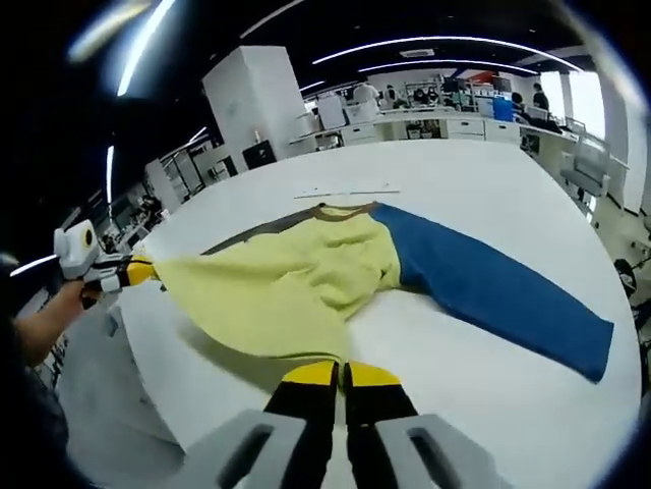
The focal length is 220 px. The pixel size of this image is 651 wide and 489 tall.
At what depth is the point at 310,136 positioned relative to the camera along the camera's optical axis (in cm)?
231.2

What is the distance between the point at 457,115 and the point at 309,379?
2.471m

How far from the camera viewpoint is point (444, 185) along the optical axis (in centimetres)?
40.5

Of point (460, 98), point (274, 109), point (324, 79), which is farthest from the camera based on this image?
point (324, 79)

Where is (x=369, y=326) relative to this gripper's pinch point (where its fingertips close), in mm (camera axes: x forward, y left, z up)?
(88, -24, -13)

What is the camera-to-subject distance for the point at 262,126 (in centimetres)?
235.7

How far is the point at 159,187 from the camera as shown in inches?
164.41

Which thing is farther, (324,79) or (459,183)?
(324,79)

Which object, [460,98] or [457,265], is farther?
[460,98]

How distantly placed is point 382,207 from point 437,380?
0.317m

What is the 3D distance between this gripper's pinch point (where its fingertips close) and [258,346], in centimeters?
9.9

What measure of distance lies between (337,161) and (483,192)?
21.83 inches

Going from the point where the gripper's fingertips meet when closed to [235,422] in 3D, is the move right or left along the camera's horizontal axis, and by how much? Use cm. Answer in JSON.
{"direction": "left", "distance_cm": 4.4}

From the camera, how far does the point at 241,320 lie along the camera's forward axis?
0.667 feet

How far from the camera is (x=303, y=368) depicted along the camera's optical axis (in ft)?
0.315

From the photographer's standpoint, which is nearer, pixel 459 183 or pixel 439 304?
pixel 439 304

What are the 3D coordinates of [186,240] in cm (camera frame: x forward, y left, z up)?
(64.4, 54.5, 7.2)

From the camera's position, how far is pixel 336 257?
0.288 metres

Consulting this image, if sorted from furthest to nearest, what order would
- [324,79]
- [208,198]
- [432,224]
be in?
1. [324,79]
2. [208,198]
3. [432,224]

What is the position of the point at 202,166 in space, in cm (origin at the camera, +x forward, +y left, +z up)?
(484.3, 380.7, 269.0)

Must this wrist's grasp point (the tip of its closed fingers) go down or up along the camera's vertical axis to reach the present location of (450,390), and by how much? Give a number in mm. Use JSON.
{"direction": "down", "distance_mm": 53}

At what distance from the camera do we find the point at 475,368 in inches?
5.60

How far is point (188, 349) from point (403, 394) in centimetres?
31.9

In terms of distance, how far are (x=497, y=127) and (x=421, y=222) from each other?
6.947ft

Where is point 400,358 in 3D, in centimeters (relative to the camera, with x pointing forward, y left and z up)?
(17.7, -5.9, -8.9)

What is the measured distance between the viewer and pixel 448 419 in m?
0.118

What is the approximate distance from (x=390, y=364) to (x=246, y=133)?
3.286m
